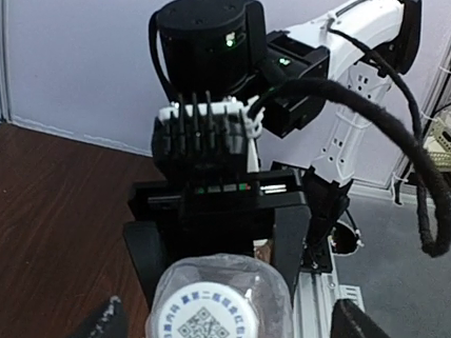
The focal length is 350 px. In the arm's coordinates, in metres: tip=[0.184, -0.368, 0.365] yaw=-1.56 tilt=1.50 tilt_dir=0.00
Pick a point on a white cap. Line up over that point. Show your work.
White cap: at (208, 323)
Where the gripper would land: (229, 318)
Error right in the picture ≈ -0.006 m
Error up in the picture ≈ -0.003 m
Picture right, in the arm's axes = (cos(yaw), sin(yaw)) = (cos(-1.56), sin(-1.56)) = (0.011, -1.000)
Picture up, in the arm's axes = (-sin(yaw), cos(yaw)) = (1.000, 0.011)
Move = error right × picture right + error up × picture up = -0.006 × (0.011, -1.000) + (-0.003) × (1.000, 0.011) = (-0.003, 0.006) m
Target = tip + move = (0.184, -0.368) + (-0.003, 0.006) = (0.181, -0.362) m
Distance to move = √((-0.003)² + 0.006²) = 0.007 m
Already lined up (within 0.02 m)? 0.007 < 0.02, so yes
